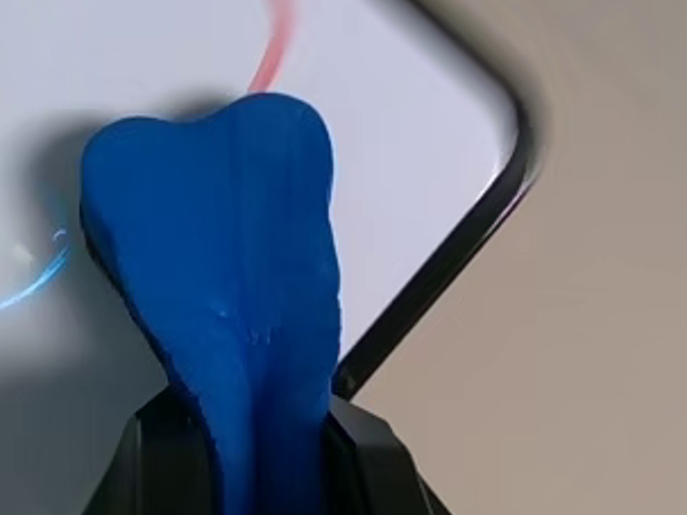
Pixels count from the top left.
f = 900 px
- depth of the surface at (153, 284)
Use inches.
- around 4.6 in
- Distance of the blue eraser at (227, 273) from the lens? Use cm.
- around 12.1 cm
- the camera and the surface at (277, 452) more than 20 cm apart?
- no
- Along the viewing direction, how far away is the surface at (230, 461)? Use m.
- around 0.107 m
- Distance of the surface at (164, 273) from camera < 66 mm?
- no
